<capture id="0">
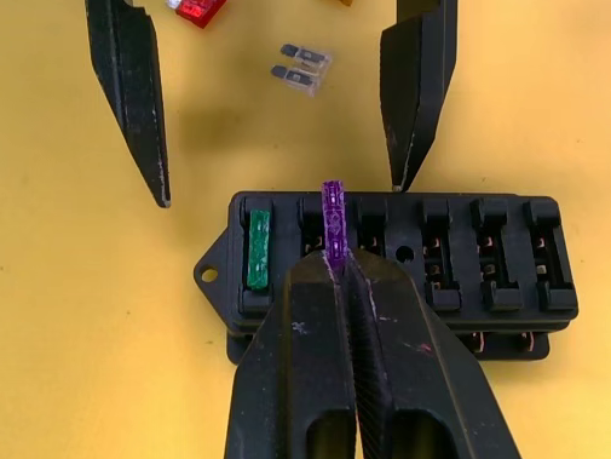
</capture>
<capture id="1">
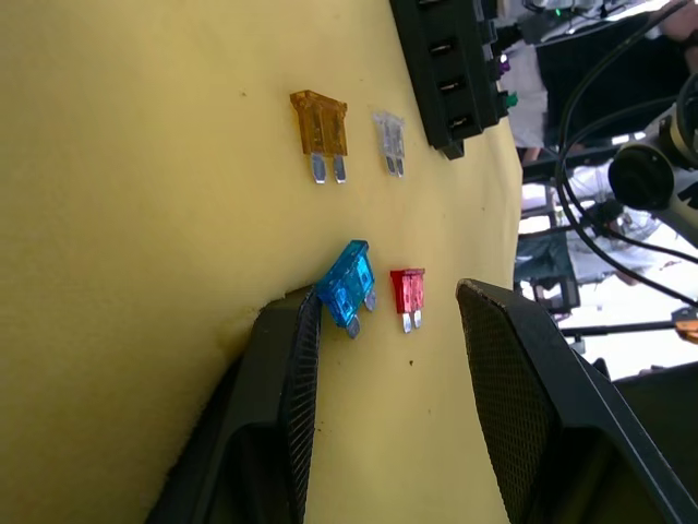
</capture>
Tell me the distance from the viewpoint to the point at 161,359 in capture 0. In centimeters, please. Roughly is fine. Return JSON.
{"estimate_cm": 14}
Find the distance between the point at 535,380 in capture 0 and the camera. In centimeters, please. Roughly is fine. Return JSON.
{"estimate_cm": 14}
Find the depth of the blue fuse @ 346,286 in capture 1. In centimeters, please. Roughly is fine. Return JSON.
{"estimate_cm": 10}
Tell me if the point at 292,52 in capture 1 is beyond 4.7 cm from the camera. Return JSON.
{"estimate": true}
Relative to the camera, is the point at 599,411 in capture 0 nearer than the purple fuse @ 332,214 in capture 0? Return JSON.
{"estimate": false}
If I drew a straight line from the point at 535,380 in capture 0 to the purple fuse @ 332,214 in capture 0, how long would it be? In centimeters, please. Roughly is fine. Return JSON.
{"estimate_cm": 8}
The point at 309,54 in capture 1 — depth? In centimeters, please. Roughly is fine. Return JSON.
{"estimate_cm": 12}
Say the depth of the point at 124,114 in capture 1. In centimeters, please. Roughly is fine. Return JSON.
{"estimate_cm": 6}
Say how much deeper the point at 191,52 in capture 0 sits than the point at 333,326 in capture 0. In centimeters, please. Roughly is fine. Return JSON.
{"estimate_cm": 11}
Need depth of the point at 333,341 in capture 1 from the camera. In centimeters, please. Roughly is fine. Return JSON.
{"estimate_cm": 10}
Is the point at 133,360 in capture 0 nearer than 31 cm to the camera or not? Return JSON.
{"estimate": true}
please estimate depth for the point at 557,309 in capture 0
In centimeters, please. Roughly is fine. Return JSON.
{"estimate_cm": 12}
